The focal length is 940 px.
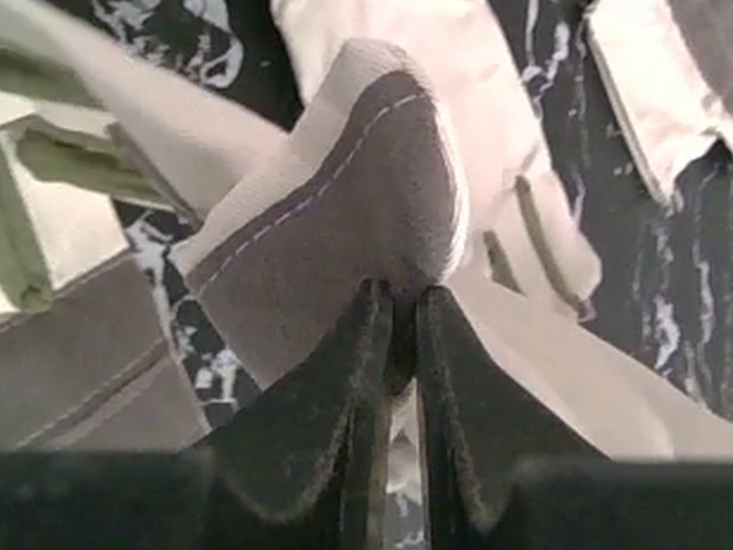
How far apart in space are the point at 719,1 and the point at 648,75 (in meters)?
0.109

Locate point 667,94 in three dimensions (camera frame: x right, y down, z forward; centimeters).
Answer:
(18.0, -10.8, 54.3)

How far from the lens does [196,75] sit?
0.330 meters

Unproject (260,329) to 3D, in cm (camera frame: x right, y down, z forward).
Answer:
(-1.9, 1.0, 17.5)

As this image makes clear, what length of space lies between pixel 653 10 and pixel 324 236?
1.433 feet

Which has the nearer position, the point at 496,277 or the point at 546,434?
the point at 546,434

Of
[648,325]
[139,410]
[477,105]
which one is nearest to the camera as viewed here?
[139,410]

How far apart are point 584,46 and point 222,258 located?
1.235ft

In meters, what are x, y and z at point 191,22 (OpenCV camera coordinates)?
(-0.062, -0.090, 0.328)

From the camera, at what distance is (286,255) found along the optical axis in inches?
6.55

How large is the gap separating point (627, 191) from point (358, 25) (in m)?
0.230

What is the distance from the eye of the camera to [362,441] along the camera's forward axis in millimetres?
92

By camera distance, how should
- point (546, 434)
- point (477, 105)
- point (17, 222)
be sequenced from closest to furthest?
1. point (546, 434)
2. point (17, 222)
3. point (477, 105)

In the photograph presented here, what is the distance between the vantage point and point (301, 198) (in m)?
0.161

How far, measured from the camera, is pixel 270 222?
0.539 feet

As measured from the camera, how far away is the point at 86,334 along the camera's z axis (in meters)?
0.297

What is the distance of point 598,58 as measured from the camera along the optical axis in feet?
1.648

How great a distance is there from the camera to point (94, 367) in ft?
0.982

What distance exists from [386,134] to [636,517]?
122 mm

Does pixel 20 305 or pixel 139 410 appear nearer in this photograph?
pixel 20 305

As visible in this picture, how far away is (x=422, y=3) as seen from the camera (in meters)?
0.396

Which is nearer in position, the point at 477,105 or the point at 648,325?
the point at 477,105
